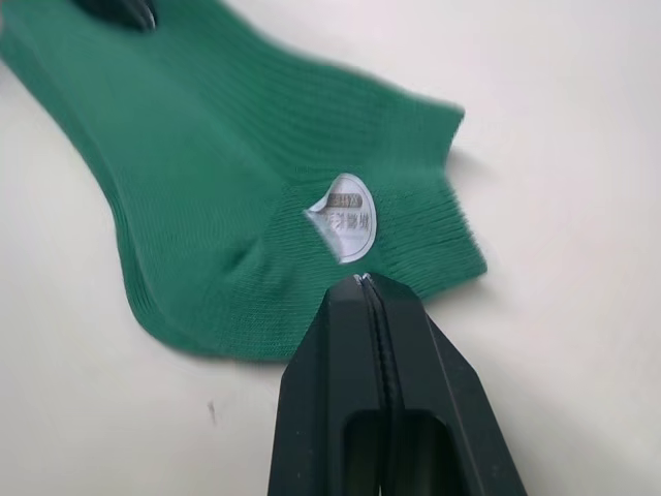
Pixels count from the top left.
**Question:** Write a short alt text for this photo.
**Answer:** A dark robot gripper points at a partly peeled sticker on green ribbed fabric lying on a pale surface.

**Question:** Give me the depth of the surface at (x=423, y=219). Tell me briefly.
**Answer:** It's 108 mm away.

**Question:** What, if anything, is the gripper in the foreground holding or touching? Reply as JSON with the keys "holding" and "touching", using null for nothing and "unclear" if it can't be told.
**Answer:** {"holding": null, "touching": "unclear"}

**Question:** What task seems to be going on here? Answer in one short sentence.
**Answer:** The robot seems to be peeling a sticker off a green sock.

